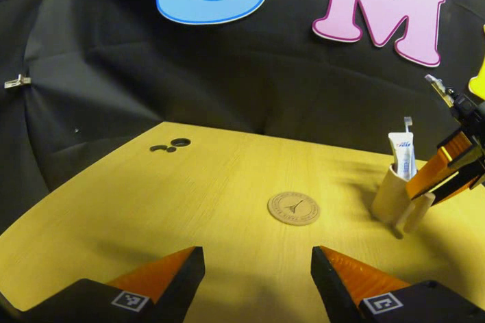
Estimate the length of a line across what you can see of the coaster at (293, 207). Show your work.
Real span ≈ 8.8 cm
Opposite edges: (267, 204), (320, 212)
Span in the image = sqrt((320 - 267)^2 + (212 - 204)^2) = 54 px
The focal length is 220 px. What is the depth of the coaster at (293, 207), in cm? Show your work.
Distance from the camera = focal length * real span / span in the image = 220 * 8.8 / 54 = 35.9 cm
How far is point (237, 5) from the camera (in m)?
0.384
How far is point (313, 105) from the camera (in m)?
0.543
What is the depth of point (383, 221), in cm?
32.0
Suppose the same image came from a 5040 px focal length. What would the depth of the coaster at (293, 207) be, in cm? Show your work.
Distance from the camera = focal length * real span / span in the image = 5040 * 8.8 / 54 = 821.3 cm
